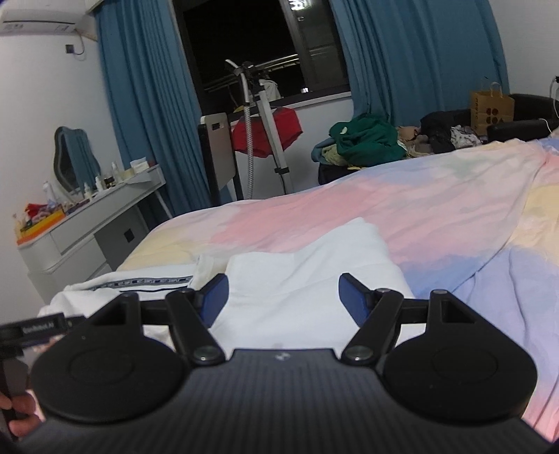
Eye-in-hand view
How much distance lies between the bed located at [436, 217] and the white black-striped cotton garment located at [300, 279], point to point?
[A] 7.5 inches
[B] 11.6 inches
B
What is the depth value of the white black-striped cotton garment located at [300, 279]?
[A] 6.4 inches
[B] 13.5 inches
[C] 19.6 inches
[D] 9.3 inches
B
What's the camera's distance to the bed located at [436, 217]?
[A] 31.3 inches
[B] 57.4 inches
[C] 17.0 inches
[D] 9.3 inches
C
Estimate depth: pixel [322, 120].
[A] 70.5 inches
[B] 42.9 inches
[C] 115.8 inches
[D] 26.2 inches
A
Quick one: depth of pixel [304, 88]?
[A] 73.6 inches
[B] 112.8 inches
A
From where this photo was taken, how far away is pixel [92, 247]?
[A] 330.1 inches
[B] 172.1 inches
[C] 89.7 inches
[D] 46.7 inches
D
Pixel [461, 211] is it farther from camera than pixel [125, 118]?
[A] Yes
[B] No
B
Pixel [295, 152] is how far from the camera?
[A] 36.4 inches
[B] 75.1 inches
B
